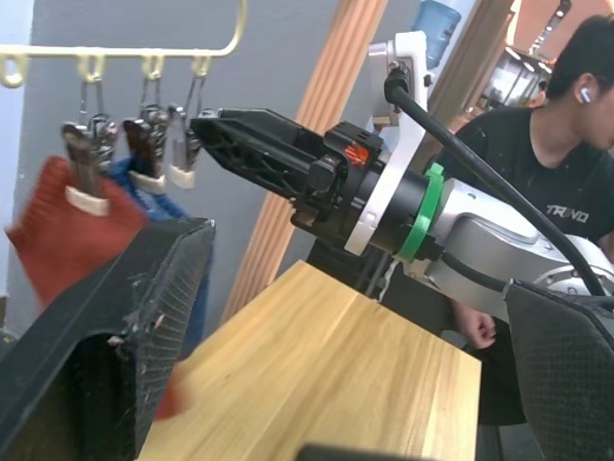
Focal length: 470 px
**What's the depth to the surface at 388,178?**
Depth: 23.1 centimeters.

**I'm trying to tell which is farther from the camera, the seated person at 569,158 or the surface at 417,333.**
The seated person at 569,158, it's more distant.

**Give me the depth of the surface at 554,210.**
Estimated at 89.9 centimeters.

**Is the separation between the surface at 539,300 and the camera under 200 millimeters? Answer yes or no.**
Yes.

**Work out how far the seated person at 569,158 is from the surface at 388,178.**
About 80.9 centimeters apart.

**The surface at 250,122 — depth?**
About 23.4 centimeters.

